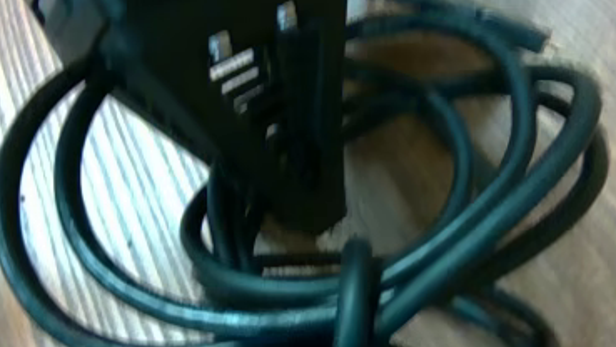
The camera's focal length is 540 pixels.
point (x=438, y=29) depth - 19.5 centimetres
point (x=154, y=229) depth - 24.3 centimetres
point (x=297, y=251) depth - 20.8 centimetres
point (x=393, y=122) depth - 21.8 centimetres
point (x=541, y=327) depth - 17.1 centimetres
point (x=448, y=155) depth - 20.7 centimetres
